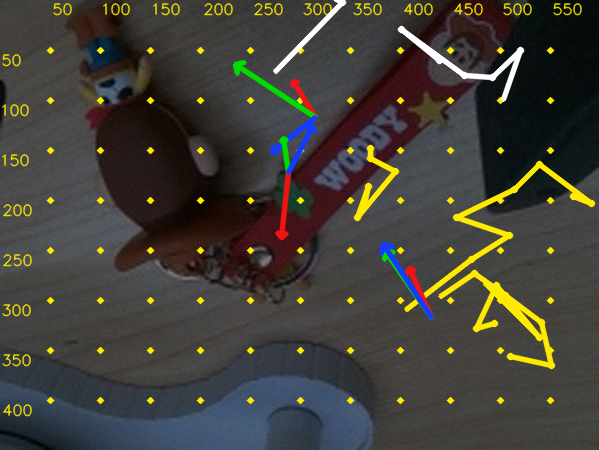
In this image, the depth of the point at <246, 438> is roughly 22.3 centimeters.
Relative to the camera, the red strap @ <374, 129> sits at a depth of 15.4 centimeters.
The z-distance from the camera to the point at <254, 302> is 20.2 centimeters.
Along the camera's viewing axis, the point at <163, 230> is 15.6 centimeters out.
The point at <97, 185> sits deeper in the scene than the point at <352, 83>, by 2.5 centimeters.
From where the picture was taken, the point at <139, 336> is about 21.8 centimeters away.
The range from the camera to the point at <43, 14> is 15.4 centimeters.
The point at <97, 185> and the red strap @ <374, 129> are 8.9 centimeters apart.
